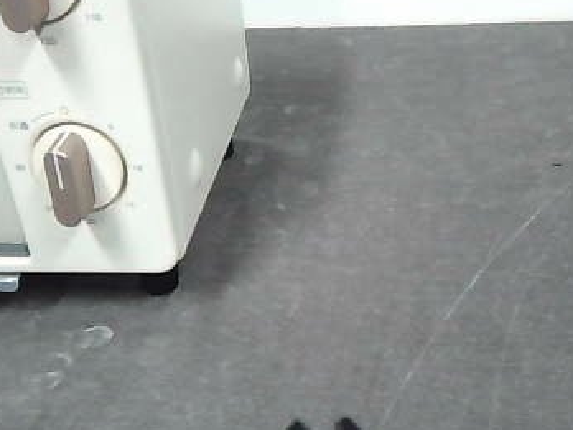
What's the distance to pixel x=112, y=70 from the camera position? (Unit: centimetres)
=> 27.4 cm, roughly.
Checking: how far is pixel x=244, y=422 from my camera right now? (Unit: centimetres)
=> The depth is 27.7 cm.
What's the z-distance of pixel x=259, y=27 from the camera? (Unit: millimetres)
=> The camera is 698 mm from pixel x=259, y=27.
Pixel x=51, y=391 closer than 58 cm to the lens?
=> Yes
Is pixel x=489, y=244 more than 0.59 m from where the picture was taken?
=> No
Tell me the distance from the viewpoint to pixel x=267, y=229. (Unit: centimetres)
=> 39.6 cm from the camera.
